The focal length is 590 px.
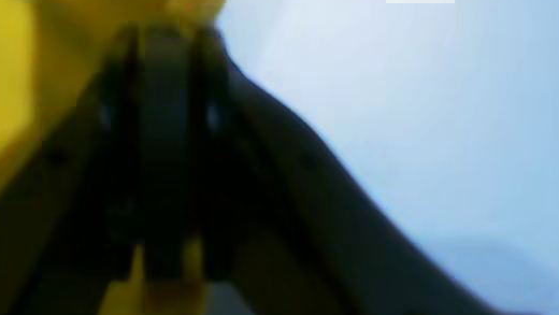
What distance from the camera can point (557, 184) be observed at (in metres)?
0.15

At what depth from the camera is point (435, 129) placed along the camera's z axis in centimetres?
15.1

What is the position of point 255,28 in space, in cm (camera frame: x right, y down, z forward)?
(-0.6, -3.2, 14.4)

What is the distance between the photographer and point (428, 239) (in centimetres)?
15.7

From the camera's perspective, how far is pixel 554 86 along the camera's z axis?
150 millimetres

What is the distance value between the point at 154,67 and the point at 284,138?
2.3 cm

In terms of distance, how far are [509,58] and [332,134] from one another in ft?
0.15

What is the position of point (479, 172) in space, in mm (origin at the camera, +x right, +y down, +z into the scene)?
(47, 3, 154)

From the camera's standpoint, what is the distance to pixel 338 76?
0.484 ft

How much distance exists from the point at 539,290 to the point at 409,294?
11.0cm

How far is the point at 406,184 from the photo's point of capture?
6.07 inches

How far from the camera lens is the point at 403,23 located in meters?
0.15

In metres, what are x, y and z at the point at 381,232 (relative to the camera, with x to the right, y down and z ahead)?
(0.011, 0.009, 0.073)

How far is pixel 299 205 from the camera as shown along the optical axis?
0.07 meters

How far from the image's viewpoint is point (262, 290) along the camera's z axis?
0.289 feet

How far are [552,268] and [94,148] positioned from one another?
0.406ft

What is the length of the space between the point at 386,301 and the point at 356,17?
0.10m
